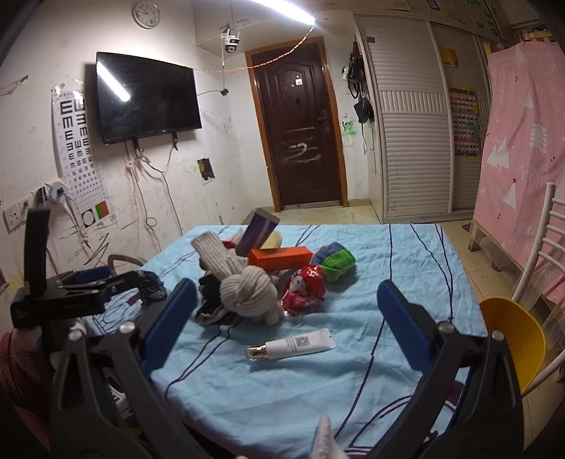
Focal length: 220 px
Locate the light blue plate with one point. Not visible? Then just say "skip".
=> skip
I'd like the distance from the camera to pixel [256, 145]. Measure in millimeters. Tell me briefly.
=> Roughly 2440 mm.
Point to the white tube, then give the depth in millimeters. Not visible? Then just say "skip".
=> [291, 347], 184 mm
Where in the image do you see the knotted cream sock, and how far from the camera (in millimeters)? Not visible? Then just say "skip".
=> [247, 290], 207 mm
